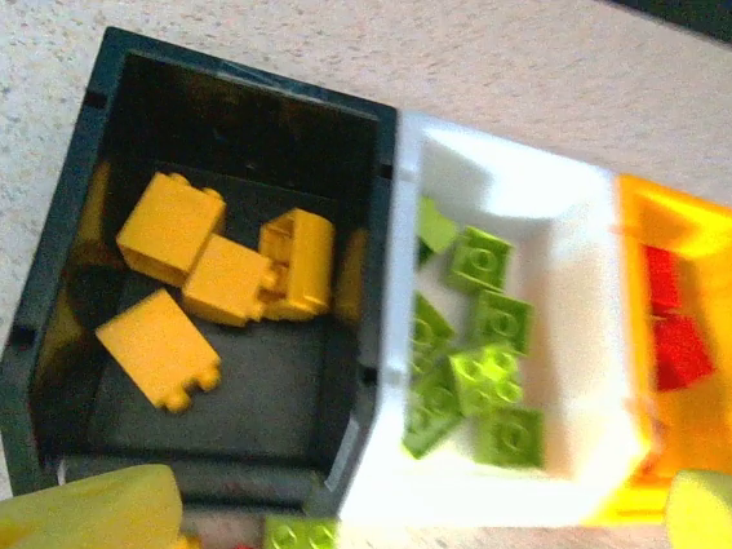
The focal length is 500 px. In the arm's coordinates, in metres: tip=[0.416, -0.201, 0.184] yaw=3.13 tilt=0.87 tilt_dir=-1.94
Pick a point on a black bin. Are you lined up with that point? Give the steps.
Black bin: at (52, 297)
Spot straight below the gripper: (304, 484)
Gap right in the picture ≈ -0.092 m
Gap up in the picture ≈ 0.059 m
Picture right, in the arm's axes = (cos(yaw), sin(yaw)) = (cos(3.13), sin(3.13)) = (-1.000, 0.012)
Picture up, in the arm's axes = (-sin(yaw), cos(yaw)) = (-0.012, -1.000)
Move = gap right * picture right + gap up * picture up = -0.092 * (-1.000, 0.012) + 0.059 * (-0.012, -1.000) = (0.091, -0.060) m
Goal = tip + move = (0.416, -0.201) + (0.091, -0.060) = (0.507, -0.261) m
Length of the move = sqrt(0.091^2 + (-0.060)^2) = 0.109 m
Lined up (within 0.02 m)? 0.109 >= 0.02, so no
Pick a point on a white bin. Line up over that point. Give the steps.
White bin: at (575, 286)
Spot straight below the gripper: (304, 484)
Gap right in the picture ≈ 0.133 m
Gap up in the picture ≈ 0.100 m
Picture right, in the arm's axes = (cos(yaw), sin(yaw)) = (cos(3.13), sin(3.13)) = (-1.000, 0.012)
Picture up, in the arm's axes = (-sin(yaw), cos(yaw)) = (-0.012, -1.000)
Move = gap right * picture right + gap up * picture up = 0.133 * (-1.000, 0.012) + 0.100 * (-0.012, -1.000) = (-0.134, -0.098) m
Goal = tip + move = (0.416, -0.201) + (-0.134, -0.098) = (0.282, -0.299) m
Length of the move = sqrt((-0.134)^2 + (-0.098)^2) = 0.166 m
Lined up before moving (within 0.02 m)? 0.166 >= 0.02, so no
